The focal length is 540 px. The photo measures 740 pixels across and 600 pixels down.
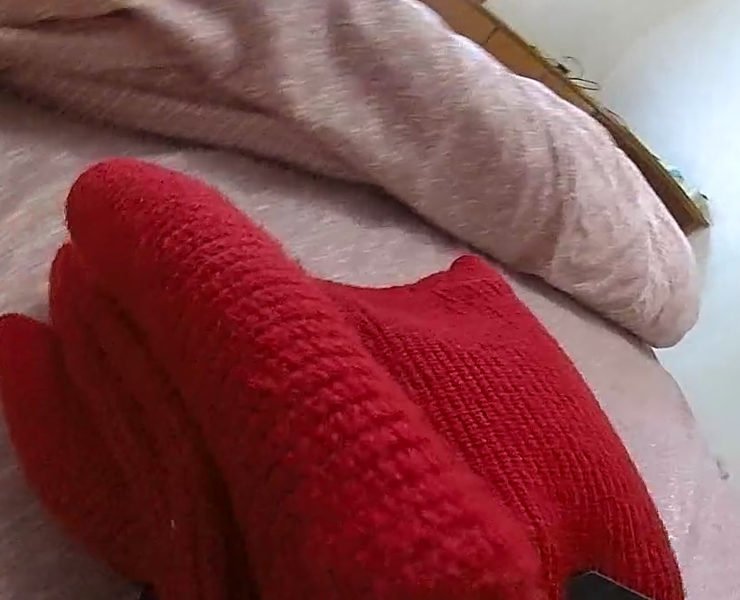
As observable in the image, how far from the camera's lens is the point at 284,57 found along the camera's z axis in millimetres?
320

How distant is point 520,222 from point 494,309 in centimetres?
28.9

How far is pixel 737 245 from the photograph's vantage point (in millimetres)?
1707

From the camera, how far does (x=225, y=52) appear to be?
301 millimetres

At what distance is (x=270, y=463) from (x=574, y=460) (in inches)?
5.37

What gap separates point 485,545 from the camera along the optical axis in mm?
66

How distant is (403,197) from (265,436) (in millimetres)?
393

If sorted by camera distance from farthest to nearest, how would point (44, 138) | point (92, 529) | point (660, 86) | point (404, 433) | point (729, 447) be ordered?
point (660, 86) > point (729, 447) > point (44, 138) > point (92, 529) > point (404, 433)

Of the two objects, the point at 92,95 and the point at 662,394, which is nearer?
the point at 92,95

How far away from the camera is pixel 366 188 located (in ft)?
1.586

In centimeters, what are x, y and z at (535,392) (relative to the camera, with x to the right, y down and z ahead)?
(6.2, 3.2, 19.4)

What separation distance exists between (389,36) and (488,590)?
372mm

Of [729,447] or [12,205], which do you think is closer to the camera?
[12,205]

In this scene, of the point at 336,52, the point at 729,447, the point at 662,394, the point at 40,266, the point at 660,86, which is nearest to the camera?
the point at 40,266

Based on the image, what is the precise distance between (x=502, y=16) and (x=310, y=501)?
276.1cm

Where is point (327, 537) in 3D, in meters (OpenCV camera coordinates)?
(-0.005, 0.031, 0.067)

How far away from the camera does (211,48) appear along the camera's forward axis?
294mm

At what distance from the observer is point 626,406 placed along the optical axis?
578 millimetres

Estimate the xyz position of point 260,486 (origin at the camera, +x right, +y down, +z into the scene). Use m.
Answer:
(-0.016, 0.028, 0.076)

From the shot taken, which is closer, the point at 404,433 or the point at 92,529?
the point at 404,433

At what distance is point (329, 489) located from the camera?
0.071 metres

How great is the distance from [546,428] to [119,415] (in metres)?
0.141

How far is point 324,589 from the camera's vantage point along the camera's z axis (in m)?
0.064
